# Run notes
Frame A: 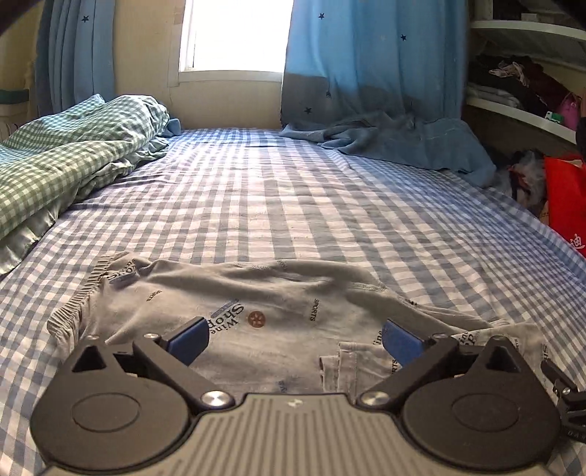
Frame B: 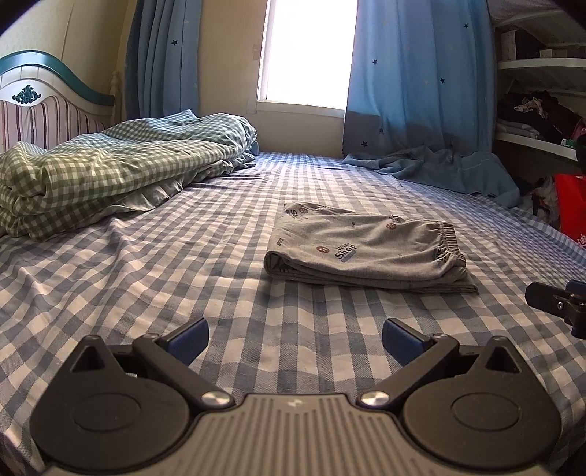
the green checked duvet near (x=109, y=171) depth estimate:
41 centimeters
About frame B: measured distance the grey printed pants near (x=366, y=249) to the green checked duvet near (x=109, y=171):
47 centimeters
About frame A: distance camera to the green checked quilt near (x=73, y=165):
39 centimeters
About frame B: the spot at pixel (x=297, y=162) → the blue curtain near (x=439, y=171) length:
72 centimeters
